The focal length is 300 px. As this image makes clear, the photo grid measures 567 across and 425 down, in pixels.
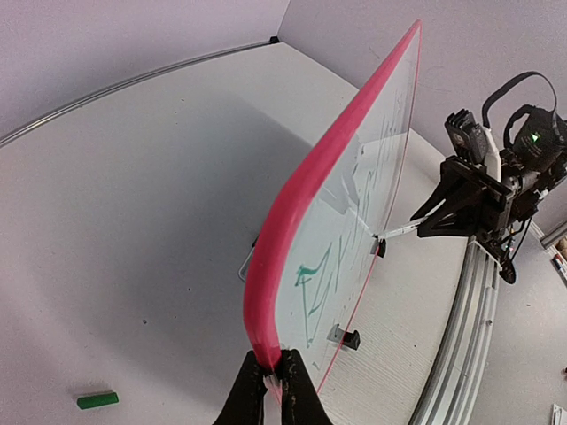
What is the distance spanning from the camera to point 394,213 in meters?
0.511

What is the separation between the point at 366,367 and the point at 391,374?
0.040m

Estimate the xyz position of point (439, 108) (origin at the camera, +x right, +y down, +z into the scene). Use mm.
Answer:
(439, -265, 699)

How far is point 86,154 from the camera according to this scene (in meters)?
0.384

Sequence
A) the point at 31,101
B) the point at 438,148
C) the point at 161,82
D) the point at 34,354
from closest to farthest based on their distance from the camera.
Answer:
the point at 34,354, the point at 31,101, the point at 161,82, the point at 438,148

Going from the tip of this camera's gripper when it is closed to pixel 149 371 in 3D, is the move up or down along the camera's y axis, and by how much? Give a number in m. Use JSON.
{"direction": "down", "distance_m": 0.116}

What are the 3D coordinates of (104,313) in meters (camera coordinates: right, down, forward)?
(-0.185, 0.115, 0.276)

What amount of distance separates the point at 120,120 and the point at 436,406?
64.6 cm

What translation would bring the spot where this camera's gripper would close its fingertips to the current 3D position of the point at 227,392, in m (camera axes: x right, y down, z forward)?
(-0.051, 0.141, 0.177)

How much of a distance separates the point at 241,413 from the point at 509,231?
0.710 meters

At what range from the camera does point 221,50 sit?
71.5 centimetres

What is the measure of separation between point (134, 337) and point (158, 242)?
0.395ft

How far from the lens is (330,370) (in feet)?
1.035

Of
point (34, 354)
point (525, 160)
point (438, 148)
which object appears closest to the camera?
point (34, 354)

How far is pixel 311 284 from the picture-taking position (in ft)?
0.292

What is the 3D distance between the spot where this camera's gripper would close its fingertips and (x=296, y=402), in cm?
3.1

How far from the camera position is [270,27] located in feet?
2.680

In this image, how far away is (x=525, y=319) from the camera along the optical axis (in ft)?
1.494

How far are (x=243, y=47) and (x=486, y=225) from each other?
754mm

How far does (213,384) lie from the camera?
27.1 centimetres

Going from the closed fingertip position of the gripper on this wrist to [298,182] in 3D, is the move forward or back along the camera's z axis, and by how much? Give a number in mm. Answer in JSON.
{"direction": "back", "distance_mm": 32}

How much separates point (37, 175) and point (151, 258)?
22.1 centimetres

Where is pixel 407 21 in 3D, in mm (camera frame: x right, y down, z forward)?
(337, -477, 625)

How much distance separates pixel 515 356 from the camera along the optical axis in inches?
15.44

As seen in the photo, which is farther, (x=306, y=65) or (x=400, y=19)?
(x=306, y=65)

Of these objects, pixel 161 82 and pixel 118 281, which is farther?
pixel 161 82

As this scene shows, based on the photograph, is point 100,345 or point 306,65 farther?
point 306,65
